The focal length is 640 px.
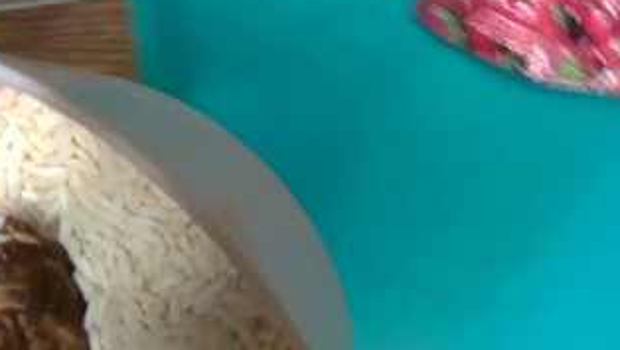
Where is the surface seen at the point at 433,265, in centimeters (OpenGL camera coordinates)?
(5.0, -3.7, -25.6)

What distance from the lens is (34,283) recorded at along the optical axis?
0.380ft

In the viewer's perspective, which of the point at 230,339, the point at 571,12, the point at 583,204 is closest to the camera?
the point at 230,339

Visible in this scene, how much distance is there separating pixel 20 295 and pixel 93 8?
171 mm

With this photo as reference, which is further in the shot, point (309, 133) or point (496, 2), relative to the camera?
point (309, 133)

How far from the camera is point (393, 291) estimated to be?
0.260m

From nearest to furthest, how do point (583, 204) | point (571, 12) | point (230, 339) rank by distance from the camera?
point (230, 339) < point (571, 12) < point (583, 204)

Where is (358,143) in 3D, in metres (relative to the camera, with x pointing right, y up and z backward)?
(0.019, 0.012, -0.252)

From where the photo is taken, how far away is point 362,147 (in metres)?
0.252

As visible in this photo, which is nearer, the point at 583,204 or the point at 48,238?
the point at 48,238

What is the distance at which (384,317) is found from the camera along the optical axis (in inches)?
10.34

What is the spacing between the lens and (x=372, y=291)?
26.1 cm

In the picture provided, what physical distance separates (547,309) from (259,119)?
13.9 cm

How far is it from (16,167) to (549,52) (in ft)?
0.559

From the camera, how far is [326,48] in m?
0.247

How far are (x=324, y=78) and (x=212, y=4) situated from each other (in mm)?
51

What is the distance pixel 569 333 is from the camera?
0.254m

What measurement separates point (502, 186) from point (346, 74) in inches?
2.95

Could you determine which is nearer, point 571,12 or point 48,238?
point 48,238

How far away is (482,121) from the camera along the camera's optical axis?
0.800ft

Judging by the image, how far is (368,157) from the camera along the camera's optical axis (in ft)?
0.827

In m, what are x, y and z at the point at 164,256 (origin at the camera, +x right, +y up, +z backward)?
(-0.025, -0.014, -0.113)

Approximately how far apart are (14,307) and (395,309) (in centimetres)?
17.5
